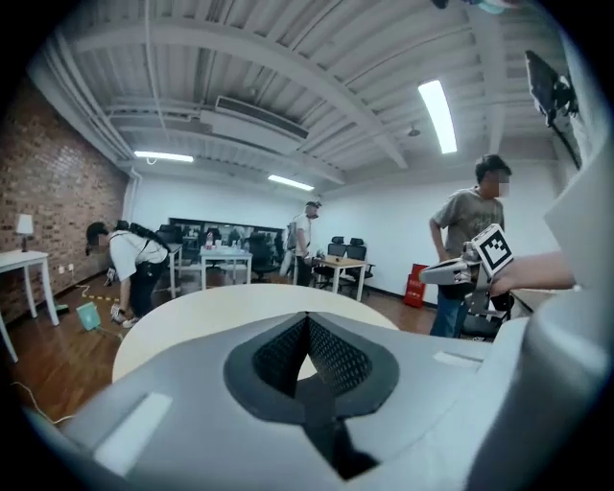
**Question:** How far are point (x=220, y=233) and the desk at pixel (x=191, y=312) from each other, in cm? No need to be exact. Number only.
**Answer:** 392

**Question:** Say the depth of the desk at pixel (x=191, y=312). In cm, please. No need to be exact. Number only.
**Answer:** 46

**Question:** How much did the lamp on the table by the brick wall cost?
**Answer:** I can't tell its price from a photo.

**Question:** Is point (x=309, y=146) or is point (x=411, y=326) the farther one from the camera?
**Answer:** point (x=309, y=146)

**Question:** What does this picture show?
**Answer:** It shows a gripper's fisheye view of a room where three people are among tables and chairs.

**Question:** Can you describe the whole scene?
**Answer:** A wide-angle view from behind a gripper shows a room with a dark wooden floor, a brick wall on the left and white walls elsewhere. Three people are in the room, one of them bending over near a light blue bin, with several tables and black chairs around. A round pale tabletop is just beyond the gripper, and long lights hang from the white ceiling.

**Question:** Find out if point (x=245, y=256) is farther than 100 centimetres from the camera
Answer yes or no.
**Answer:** yes

